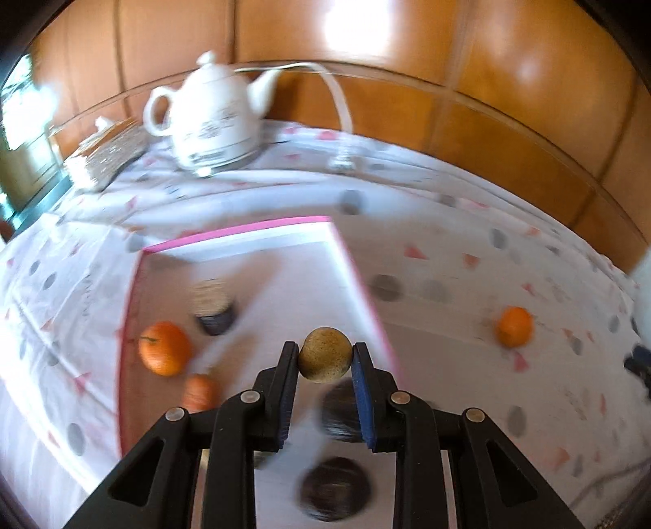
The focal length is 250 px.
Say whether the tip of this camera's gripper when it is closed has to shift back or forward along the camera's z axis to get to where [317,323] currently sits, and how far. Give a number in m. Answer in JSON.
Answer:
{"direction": "forward", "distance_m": 0.065}

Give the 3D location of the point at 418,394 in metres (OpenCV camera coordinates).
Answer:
(0.072, 0.085, 0.168)

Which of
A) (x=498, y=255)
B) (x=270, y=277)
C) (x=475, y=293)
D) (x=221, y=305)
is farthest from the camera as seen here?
(x=498, y=255)

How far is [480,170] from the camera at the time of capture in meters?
0.362

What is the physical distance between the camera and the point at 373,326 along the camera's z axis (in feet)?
0.551

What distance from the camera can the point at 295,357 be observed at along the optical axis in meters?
0.109

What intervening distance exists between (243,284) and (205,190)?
169 mm

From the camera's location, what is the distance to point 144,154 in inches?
15.61

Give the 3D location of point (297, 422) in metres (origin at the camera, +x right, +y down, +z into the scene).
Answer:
(-0.018, 0.093, 0.148)

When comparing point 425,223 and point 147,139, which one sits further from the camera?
point 147,139

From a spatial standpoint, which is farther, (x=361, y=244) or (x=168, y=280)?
(x=361, y=244)

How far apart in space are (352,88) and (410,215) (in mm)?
252

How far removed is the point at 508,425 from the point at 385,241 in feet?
0.751

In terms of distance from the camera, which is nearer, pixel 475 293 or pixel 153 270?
pixel 153 270

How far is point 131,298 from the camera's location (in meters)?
0.164

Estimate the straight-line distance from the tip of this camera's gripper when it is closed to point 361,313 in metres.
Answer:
0.064

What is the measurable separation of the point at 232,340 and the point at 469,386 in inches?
7.87

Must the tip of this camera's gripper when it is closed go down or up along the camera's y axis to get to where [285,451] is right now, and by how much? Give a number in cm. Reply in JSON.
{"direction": "down", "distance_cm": 7.5}

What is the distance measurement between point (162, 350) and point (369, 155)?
41.0 cm

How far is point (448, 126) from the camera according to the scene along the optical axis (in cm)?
32.8

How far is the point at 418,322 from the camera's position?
20.7 centimetres

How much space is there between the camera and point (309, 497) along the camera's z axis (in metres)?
0.102

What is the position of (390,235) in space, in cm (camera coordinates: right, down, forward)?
(7.5, -5.4, 27.1)

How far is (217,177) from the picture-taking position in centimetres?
32.5

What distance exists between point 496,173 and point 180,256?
51.5cm

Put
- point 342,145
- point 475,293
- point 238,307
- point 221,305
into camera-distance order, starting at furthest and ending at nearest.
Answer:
point 342,145, point 475,293, point 238,307, point 221,305

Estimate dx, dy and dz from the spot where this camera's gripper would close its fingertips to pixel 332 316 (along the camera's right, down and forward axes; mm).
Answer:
(7, -8, 69)
